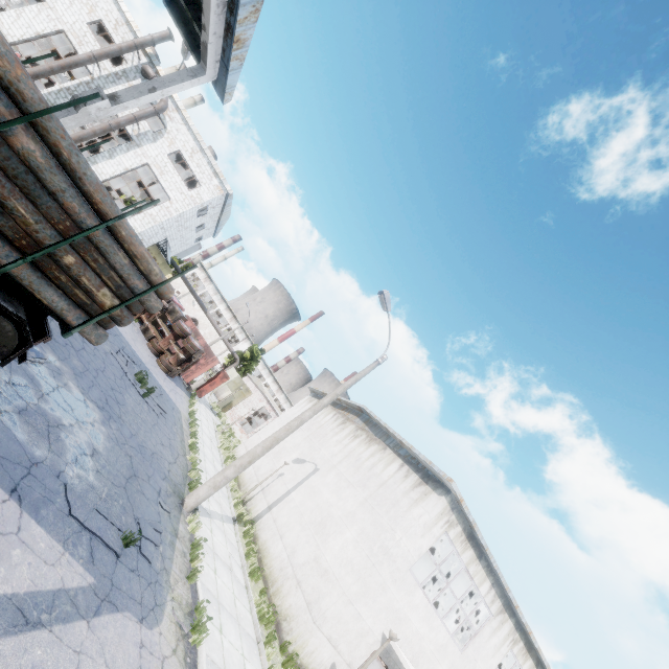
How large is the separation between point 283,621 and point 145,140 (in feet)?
98.1

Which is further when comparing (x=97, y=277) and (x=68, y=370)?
(x=68, y=370)

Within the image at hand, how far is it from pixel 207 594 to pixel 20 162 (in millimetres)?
10167

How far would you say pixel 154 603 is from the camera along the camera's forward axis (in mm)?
6613

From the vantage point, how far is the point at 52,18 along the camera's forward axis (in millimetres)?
21891

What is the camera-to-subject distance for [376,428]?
19.3m

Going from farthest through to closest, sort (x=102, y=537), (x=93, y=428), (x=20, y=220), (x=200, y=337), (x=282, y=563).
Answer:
(x=200, y=337) > (x=282, y=563) > (x=93, y=428) > (x=102, y=537) > (x=20, y=220)

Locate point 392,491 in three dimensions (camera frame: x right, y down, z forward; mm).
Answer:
(2534, 6871, 14609)

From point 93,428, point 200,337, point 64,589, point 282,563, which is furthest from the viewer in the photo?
point 200,337

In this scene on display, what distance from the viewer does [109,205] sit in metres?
5.14

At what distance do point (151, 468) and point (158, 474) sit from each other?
400 millimetres

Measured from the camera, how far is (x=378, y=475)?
15.9m

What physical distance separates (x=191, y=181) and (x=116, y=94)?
29.7 metres

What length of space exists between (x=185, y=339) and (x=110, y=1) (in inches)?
938

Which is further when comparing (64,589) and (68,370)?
(68,370)

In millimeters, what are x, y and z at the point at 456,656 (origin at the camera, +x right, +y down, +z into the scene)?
(5154, 13648, 14156)

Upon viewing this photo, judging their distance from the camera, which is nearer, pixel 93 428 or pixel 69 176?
pixel 69 176

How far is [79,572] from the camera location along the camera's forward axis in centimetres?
541

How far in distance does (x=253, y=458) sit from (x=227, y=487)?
26.2 feet

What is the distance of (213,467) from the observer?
18312mm

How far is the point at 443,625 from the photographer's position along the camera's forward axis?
1381cm

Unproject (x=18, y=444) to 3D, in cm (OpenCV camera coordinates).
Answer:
(-559, 195, 591)

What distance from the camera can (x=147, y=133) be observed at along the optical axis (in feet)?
80.2
